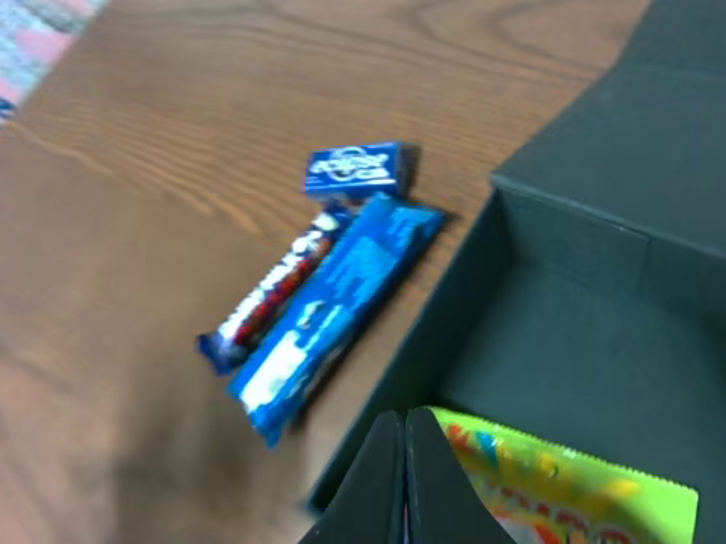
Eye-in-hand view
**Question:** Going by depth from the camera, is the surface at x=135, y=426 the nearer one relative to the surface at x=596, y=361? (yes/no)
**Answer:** no

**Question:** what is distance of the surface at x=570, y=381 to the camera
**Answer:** 265 mm

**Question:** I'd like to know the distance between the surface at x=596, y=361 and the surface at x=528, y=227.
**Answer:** 84 mm

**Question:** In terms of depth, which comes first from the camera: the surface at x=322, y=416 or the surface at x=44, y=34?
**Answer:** the surface at x=322, y=416

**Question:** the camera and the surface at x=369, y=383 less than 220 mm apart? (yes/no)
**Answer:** no

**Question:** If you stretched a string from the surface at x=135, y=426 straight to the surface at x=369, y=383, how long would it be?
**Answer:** 188 mm

